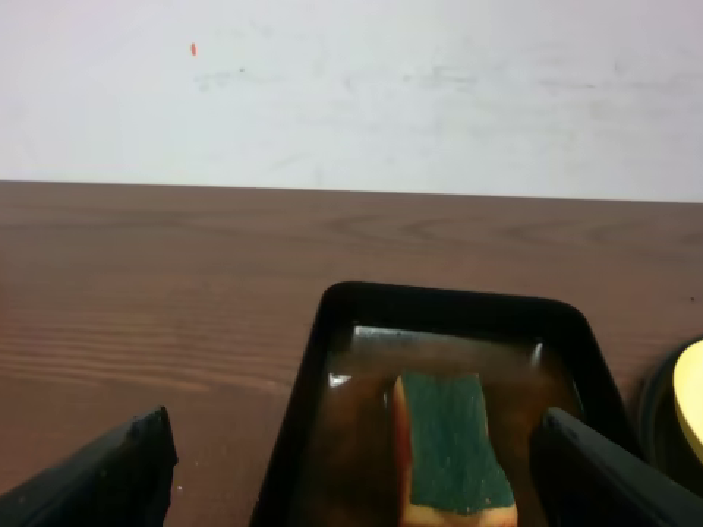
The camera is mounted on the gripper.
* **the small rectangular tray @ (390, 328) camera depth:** 37 cm
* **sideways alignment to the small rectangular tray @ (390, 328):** 3 cm to the right
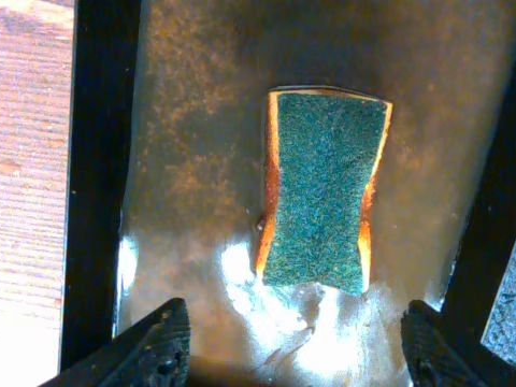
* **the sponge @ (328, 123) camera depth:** 14 cm
